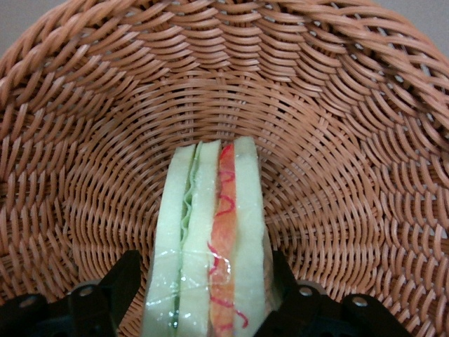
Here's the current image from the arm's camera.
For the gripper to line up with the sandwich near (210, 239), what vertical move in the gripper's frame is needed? Up 3.1 cm.
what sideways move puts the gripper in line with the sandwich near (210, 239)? Right 0.5 cm.
